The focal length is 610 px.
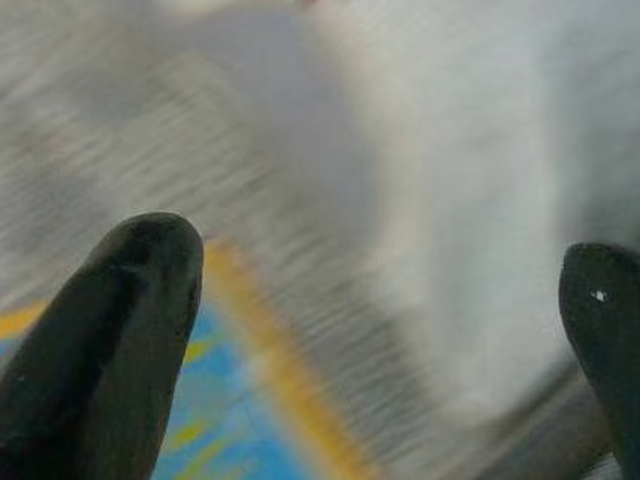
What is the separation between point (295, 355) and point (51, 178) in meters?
0.195

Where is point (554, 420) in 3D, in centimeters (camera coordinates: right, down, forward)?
(10.3, 8.0, 26.6)

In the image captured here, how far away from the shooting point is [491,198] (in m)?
0.246

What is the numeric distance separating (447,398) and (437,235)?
79 mm

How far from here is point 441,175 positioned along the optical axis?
0.819 ft

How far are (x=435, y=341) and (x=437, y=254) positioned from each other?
36mm

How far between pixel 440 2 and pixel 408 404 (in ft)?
0.591

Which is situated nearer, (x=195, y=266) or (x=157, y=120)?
(x=195, y=266)

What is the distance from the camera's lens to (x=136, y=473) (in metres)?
0.079

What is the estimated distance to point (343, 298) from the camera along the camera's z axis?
12.48 inches

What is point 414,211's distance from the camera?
0.830 feet

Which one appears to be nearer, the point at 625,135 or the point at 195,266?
the point at 195,266

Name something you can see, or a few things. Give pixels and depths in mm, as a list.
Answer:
- pillow (576, 84): 242 mm

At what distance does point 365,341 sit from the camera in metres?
0.299

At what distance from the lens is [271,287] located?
32.1 centimetres

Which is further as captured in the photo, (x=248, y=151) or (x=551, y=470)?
(x=248, y=151)

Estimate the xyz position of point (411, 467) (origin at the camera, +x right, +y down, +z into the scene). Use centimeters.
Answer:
(3.9, 9.5, 25.6)

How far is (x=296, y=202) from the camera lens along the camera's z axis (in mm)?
367
